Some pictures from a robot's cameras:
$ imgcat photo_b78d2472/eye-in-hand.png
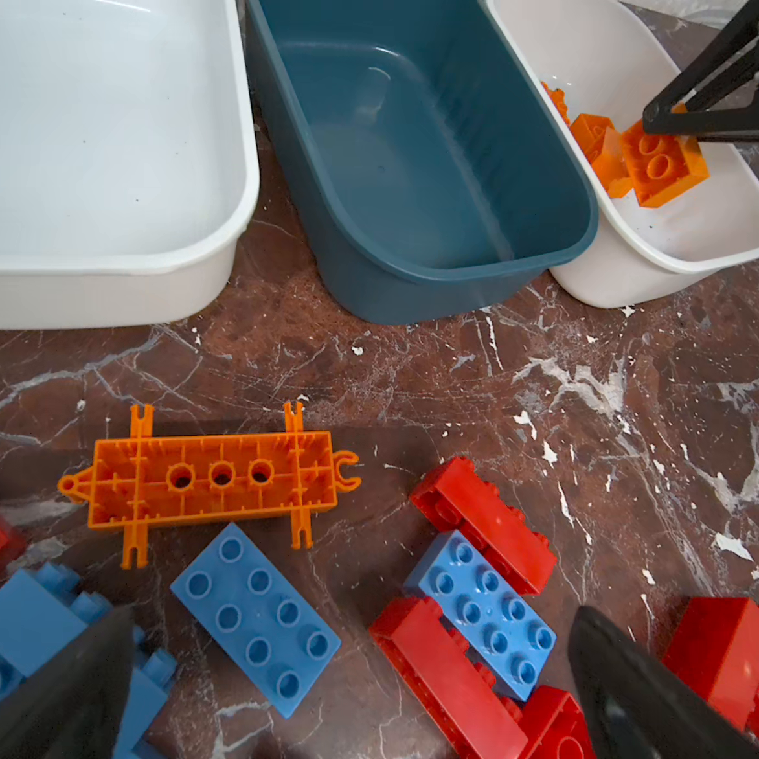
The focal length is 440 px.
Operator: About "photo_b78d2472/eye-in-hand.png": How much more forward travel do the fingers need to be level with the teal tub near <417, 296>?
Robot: 149 mm
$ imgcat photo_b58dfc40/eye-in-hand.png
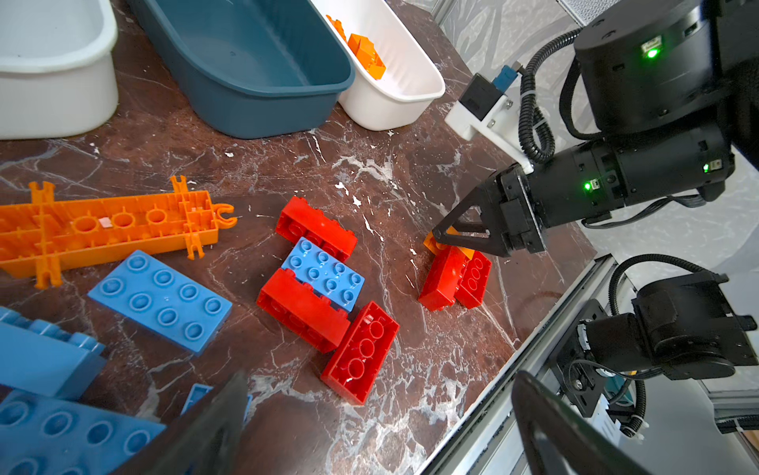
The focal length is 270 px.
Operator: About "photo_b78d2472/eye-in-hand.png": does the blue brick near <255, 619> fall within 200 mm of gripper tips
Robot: yes
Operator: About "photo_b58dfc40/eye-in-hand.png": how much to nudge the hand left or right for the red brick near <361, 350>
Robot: left: 12 mm
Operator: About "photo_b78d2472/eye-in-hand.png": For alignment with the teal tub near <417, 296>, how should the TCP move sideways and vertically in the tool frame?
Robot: right: 35 mm, then up: 28 mm
